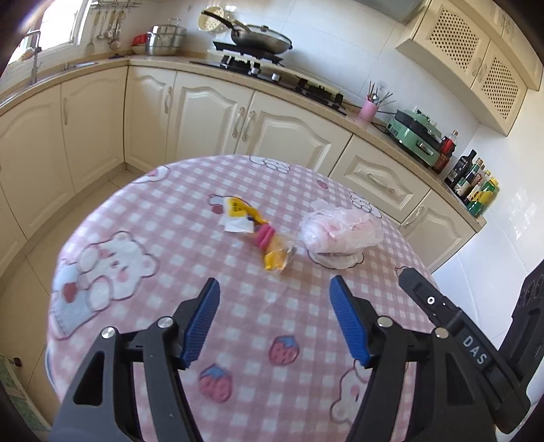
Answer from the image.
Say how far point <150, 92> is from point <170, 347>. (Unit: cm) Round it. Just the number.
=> 116
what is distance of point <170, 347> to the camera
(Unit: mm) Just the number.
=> 62
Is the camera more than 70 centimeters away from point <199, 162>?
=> nope
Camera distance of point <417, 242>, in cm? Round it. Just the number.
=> 85
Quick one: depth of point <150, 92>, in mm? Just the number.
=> 760
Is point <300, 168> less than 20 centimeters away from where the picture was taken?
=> nope
